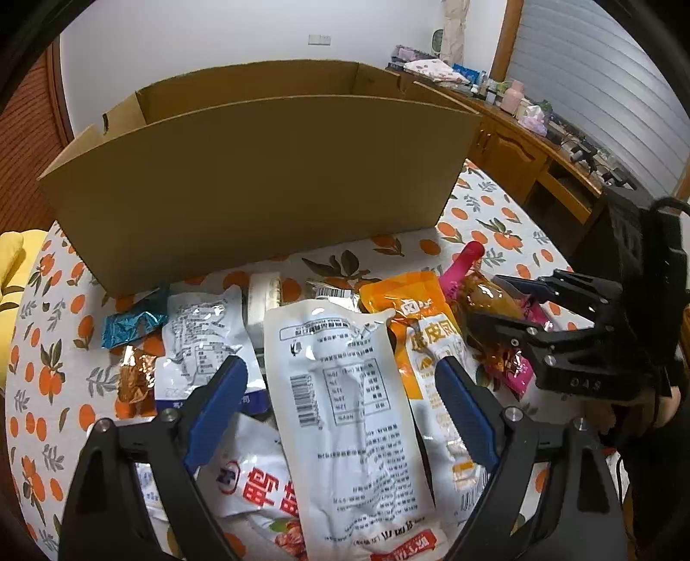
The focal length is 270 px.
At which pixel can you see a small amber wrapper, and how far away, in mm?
[136,380], 113 mm

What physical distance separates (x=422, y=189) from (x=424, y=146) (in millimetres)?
44

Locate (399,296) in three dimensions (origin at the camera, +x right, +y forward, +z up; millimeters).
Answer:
(34, 158, -6)

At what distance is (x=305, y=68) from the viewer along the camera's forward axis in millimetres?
256

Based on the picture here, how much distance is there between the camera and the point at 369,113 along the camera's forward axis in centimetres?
12.7

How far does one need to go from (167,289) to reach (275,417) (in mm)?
116

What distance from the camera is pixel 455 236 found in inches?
9.71

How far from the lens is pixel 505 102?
1.097 metres

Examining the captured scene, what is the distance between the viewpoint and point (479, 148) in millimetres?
1210

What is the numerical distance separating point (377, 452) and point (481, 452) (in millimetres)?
57

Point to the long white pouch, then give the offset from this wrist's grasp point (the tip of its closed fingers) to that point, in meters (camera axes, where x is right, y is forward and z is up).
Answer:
(345, 414), offset (0.001, -0.020, -0.024)

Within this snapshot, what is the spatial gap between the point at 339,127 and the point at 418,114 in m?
0.053

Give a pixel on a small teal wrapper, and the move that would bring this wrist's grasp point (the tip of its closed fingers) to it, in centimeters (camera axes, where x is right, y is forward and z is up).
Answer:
[129, 324], offset (-14.4, 0.4, 0.9)

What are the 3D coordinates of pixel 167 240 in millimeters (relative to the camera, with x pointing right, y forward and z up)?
(-114, 143, 30)

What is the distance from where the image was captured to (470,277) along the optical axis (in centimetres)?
18.3

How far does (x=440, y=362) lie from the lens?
4.19 inches

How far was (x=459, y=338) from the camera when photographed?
0.147m

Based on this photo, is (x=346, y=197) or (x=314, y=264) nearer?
(x=346, y=197)

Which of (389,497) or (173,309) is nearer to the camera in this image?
(389,497)

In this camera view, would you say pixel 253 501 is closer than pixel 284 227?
Yes
